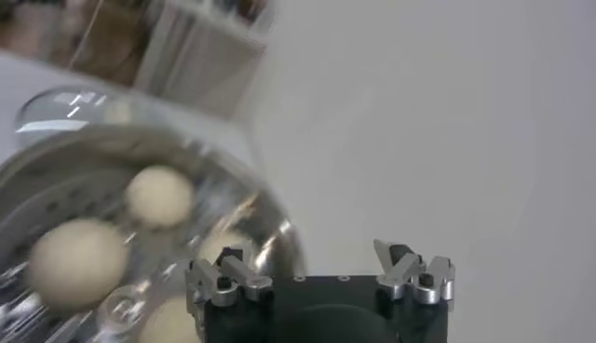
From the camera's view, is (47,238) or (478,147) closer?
(47,238)

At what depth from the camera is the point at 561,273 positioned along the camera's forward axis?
0.348 metres

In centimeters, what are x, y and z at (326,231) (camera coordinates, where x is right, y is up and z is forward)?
(5.5, -11.4, 64.5)

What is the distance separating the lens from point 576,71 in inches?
14.60

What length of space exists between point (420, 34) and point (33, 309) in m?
0.638

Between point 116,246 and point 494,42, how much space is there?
1.819 ft

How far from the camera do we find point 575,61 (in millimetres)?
373

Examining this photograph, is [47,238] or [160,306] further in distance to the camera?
[160,306]

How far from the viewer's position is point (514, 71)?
42.1cm

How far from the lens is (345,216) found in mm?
609

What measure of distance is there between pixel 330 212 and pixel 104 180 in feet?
1.349

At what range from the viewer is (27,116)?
1.779ft

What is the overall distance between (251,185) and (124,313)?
8.17 inches

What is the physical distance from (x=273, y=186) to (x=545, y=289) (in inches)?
23.13

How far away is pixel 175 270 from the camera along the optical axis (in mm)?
352

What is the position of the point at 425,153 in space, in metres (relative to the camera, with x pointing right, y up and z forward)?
(0.205, 0.039, 0.502)

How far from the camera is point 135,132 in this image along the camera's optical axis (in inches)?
13.91

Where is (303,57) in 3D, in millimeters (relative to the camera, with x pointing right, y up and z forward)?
(7, 310, 793)

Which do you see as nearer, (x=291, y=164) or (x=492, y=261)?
(x=492, y=261)

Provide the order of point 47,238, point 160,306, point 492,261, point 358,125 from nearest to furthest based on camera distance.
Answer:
1. point 47,238
2. point 160,306
3. point 492,261
4. point 358,125

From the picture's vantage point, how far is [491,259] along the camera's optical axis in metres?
0.403

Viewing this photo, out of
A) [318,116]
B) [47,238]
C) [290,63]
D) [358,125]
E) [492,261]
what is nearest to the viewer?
[47,238]

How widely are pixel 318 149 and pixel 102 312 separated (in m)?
0.511
